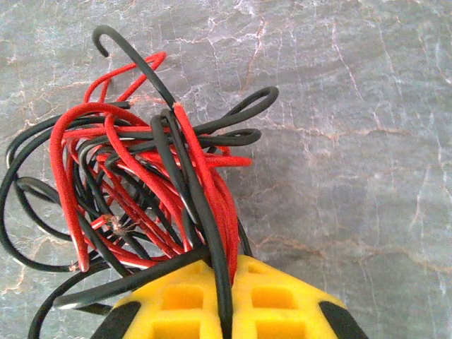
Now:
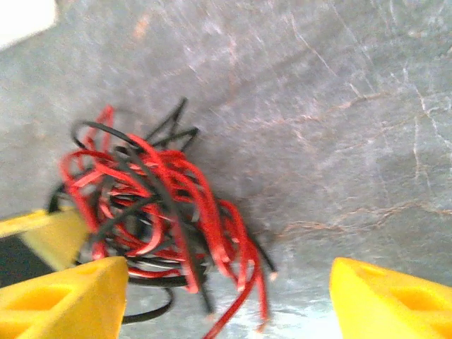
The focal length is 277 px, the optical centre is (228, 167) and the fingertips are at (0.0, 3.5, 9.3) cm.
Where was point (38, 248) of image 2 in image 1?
out of view
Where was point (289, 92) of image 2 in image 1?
[309, 102]
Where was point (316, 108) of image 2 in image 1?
[331, 126]
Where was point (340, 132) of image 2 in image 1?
[349, 157]
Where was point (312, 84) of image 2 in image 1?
[335, 100]
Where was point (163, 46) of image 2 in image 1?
[185, 10]
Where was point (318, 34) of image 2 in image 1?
[356, 51]
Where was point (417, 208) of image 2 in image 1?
[403, 255]
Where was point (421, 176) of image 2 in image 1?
[417, 225]
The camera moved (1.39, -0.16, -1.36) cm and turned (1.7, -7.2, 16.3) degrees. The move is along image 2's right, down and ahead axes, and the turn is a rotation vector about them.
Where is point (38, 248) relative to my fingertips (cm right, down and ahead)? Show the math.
In image 1: out of view, so can't triangulate
Depth ≈ 15.3 cm
Right of the camera ≈ -10.7 cm
Down from the camera ≈ 4.6 cm
Offset = (right, down, depth) - fingertips = (-10.7, 4.6, 15.3) - (0.0, 3.5, 9.3) = (-10.7, 1.1, 6.0) cm
If I closed now, would that point be between the fingertips? no
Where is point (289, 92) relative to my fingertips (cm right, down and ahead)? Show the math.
In image 1: (309, 102)
Lens distortion: small
Without the rotation = (309, 102) rotated by (-1.7, 7.2, -16.3) degrees = (326, 82)
Parallax in x = 326 - 289 = 37 px
Pixels from centre = 326 - 228 = 98 px
Depth = (focal length · move right - pixels from centre · move ahead) / parallax = (277 · 1.39 - 98 · (-1.36)) / 37 = (385.03 - (-133.28)) / 37 = 518.31 / 37 = 14.0 cm
Right of the camera = (x - centre x) · depth / focal length = (289 - 228) · 14.0 / 277 = 3.1 cm
Down from the camera = (y - centre y) · depth / focal length = (92 - 167) · 14.0 / 277 = -3.8 cm
Offset = (right, down, depth) - fingertips = (3.1, -3.8, 14.0) - (0.0, 3.5, 9.3) = (3.1, -7.3, 4.7) cm
If I closed now, would that point be between the fingertips? no
